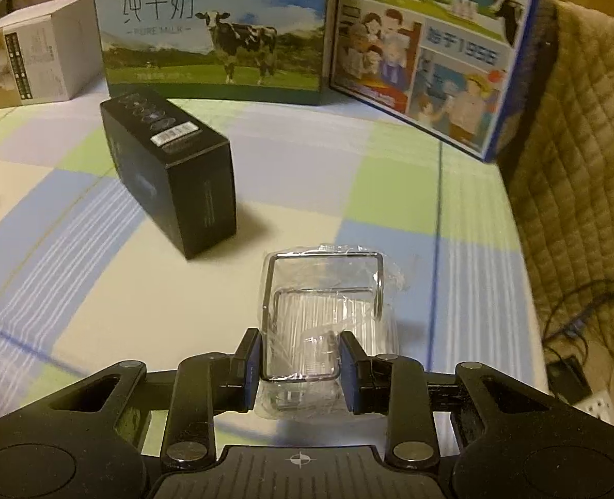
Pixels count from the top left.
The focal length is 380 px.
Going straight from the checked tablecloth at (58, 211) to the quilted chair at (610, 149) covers 629 mm.
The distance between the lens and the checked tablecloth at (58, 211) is 278 mm.
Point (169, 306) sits 226 mm from the camera.
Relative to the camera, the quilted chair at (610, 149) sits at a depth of 378 mm.
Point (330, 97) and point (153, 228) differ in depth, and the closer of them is point (153, 228).
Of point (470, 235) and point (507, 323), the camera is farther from point (470, 235).
